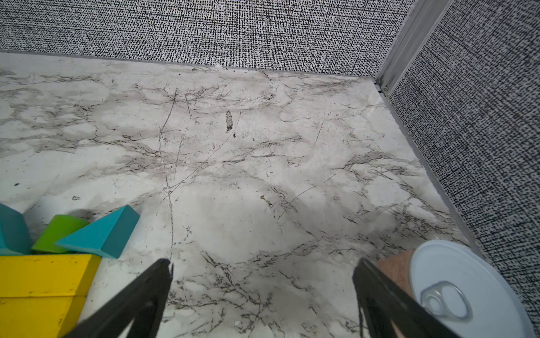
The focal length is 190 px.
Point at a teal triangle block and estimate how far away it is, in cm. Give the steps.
Pixel: (102, 238)
Endpoints: (93, 222), (112, 257)
Size in pixels = sqrt((112 - 93)**2 + (257 - 222)**2) = 40 px
True size ~ 3.5 cm
Depth = focal length * true size / size in pixels = 190 * 3.5 / 40 = 16.6 cm
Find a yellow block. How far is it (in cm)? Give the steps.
Pixel: (68, 282)
Endpoints: (50, 254), (50, 296)
Size in pixels = 296 - 254 = 42 px
True size ~ 3.4 cm
Depth = focal length * true size / size in pixels = 190 * 3.4 / 42 = 15.4 cm
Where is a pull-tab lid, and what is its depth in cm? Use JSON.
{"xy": [460, 289], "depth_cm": 13.0}
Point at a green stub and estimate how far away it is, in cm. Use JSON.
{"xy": [64, 224], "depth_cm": 18.2}
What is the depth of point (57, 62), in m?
0.366
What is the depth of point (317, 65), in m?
0.367
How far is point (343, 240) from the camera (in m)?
0.207
